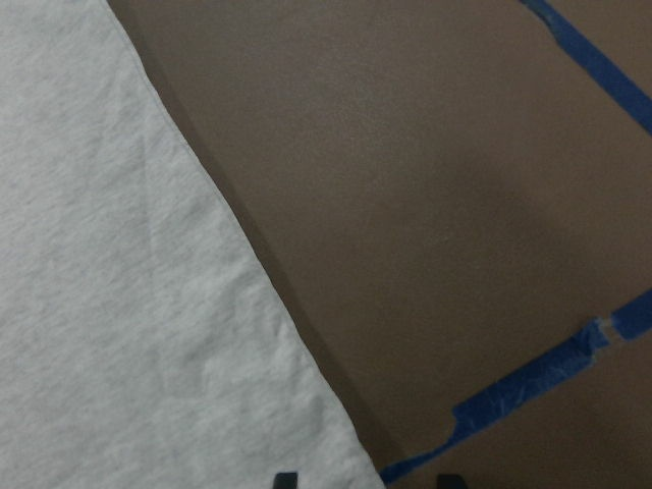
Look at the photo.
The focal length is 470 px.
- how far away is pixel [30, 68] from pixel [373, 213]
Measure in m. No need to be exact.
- 0.21 metres
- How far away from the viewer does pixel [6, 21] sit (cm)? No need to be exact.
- 28 centimetres
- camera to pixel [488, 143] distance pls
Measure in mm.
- 183 millimetres
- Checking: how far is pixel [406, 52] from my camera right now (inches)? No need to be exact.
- 8 inches
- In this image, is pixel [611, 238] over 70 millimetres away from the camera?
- yep
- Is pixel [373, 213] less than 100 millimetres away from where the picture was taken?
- nope
